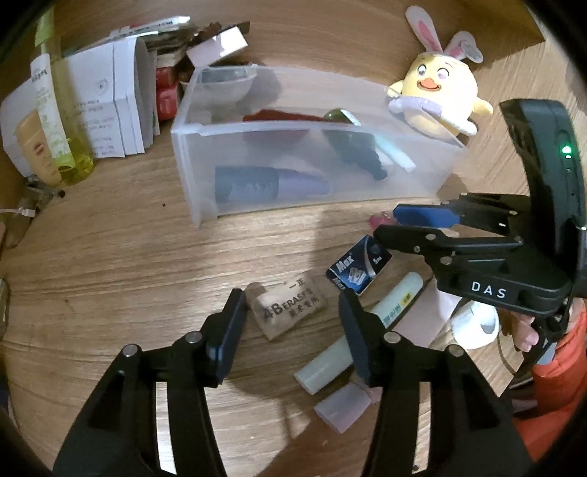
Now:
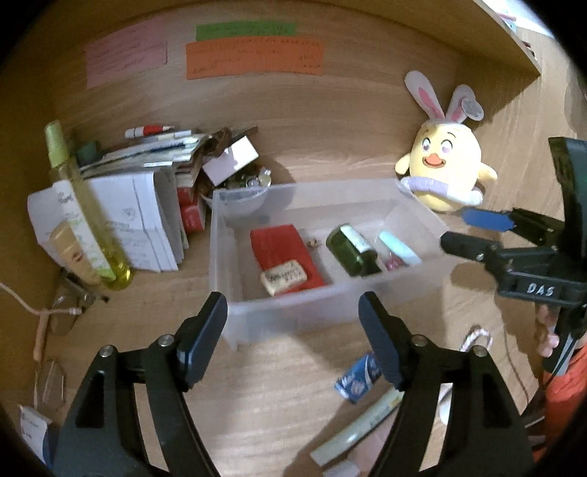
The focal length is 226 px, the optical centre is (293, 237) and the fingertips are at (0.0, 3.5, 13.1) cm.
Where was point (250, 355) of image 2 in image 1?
[217, 231]
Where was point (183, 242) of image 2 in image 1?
[154, 128]
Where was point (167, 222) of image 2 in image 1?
[140, 94]
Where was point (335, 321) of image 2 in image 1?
[322, 200]
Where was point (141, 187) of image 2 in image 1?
[120, 54]
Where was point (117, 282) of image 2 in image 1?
[77, 174]
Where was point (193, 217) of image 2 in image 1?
[169, 102]
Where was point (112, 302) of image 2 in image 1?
[67, 195]
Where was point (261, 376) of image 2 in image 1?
[230, 255]
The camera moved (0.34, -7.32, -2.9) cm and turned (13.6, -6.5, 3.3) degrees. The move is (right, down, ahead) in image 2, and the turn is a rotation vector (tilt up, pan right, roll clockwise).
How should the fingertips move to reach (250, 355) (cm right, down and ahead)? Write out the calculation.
Match in image 1: (217, 231)
Lens distortion: too large to triangulate
Estimated depth ≈ 18.5 cm
Right of the camera ≈ -3.9 cm
Down from the camera ≈ 10.9 cm
From the fingertips = (right, down, depth) − fingertips = (-3.9, 10.9, 18.5) − (0.0, 3.5, 13.1) = (-3.9, 7.4, 5.4) cm
Would closing now pinch that exact spot? no
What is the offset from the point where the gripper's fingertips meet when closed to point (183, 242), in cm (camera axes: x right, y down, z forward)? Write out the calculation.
Match in image 1: (154, 128)
Lens distortion: too large to triangulate
Estimated depth ≈ 27.9 cm
Right of the camera ≈ -14.8 cm
Down from the camera ≈ 0.7 cm
From the fingertips = (right, down, depth) − fingertips = (-14.8, 0.7, 27.9) − (0.0, 3.5, 13.1) = (-14.8, -2.8, 14.8) cm
Would closing now pinch that exact spot? no
